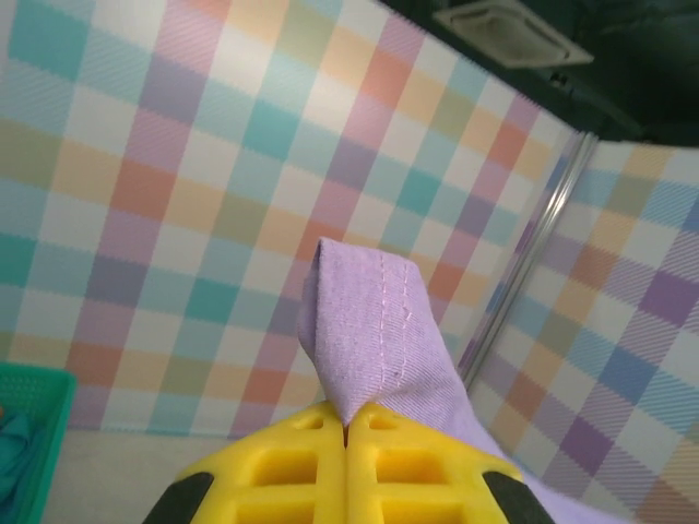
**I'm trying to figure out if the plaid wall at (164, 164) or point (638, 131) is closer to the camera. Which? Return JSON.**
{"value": "plaid wall at (164, 164)"}

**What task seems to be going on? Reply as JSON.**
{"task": "gripping and lifting a purple cloth"}

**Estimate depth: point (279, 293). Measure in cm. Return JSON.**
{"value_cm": 91.2}

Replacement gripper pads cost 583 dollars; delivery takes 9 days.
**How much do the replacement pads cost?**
583 dollars

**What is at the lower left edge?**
It is a green plastic basket with teal fabric inside.

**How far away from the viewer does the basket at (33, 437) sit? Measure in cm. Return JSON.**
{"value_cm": 69.8}

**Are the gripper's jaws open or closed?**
The jaws are closed.

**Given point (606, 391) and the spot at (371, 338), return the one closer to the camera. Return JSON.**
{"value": "spot at (371, 338)"}

